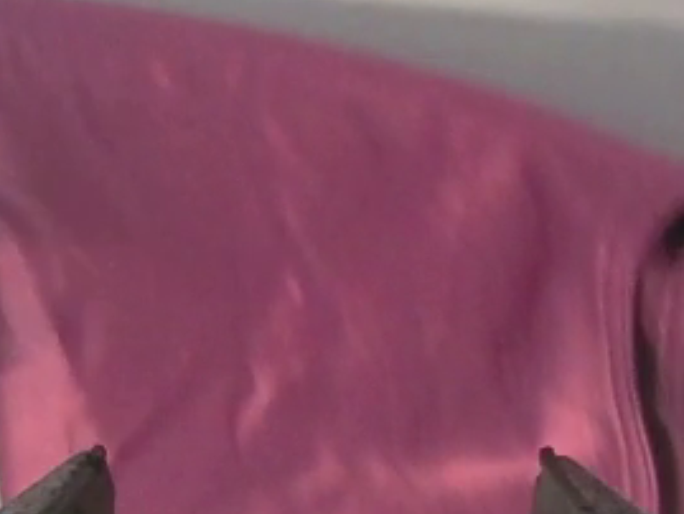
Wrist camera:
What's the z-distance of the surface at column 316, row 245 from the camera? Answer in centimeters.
The camera is 22.7 centimeters from the surface at column 316, row 245.
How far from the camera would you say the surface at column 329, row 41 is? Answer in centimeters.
Roughly 21.2 centimeters from the viewpoint.
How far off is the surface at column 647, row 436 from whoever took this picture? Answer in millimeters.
Estimated at 171 millimeters.
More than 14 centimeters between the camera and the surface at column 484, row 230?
yes
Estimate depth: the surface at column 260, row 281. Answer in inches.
That's 9.6 inches.
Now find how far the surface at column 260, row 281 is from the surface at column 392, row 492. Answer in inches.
roughly 2.2 inches
